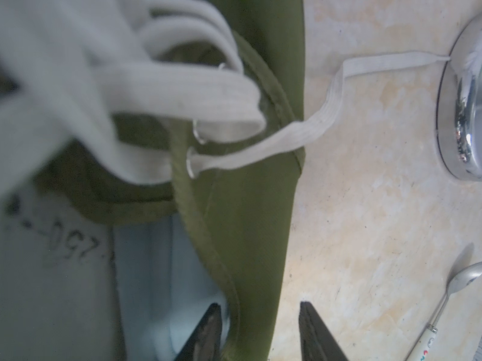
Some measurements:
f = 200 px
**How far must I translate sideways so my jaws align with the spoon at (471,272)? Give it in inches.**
Right: 9.7 inches.

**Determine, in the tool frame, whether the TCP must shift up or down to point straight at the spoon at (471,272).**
Down.

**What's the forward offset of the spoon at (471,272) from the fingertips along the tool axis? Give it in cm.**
Roughly 11.3 centimetres.

